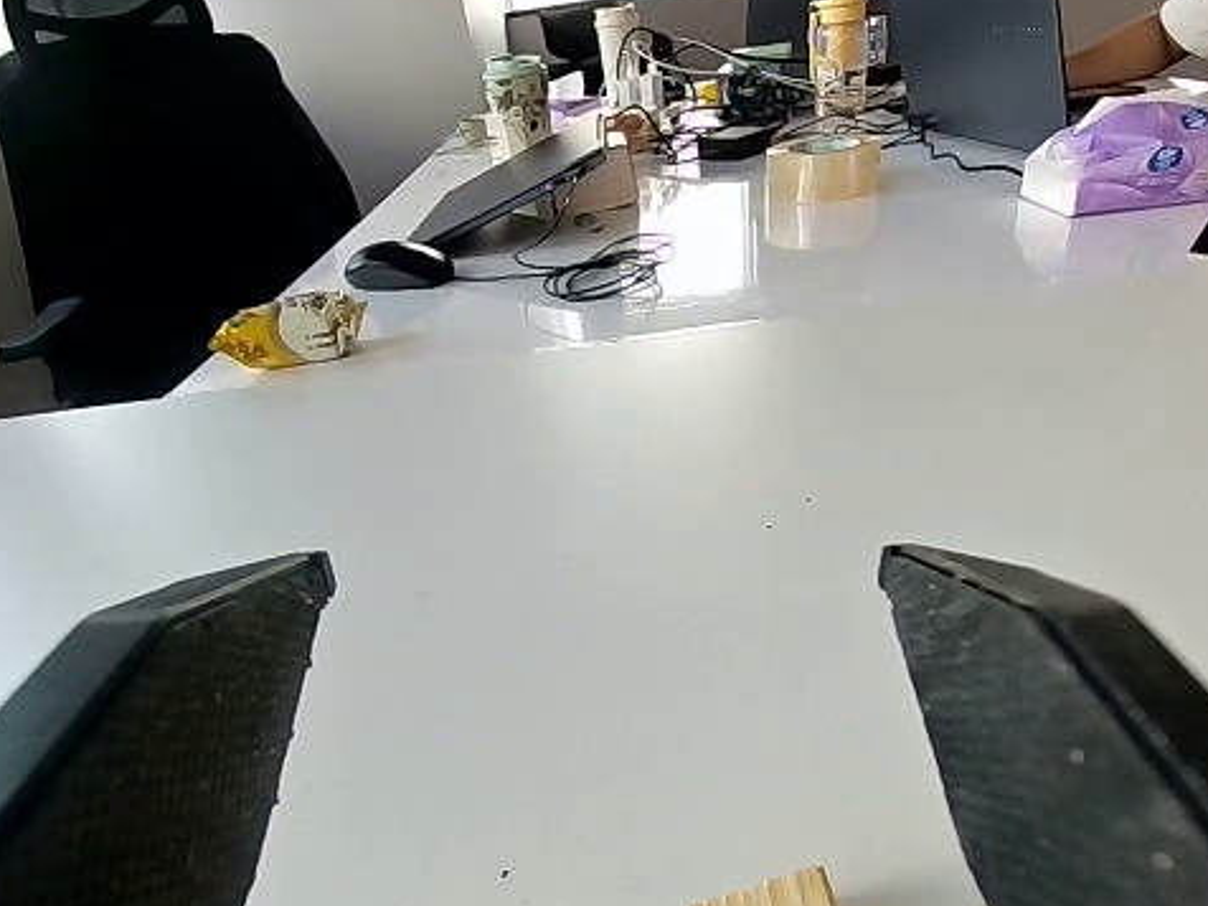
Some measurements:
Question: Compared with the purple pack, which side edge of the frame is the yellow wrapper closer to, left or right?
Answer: Left

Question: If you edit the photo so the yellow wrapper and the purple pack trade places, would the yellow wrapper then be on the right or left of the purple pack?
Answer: Right

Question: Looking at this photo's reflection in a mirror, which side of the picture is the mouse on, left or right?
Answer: Right

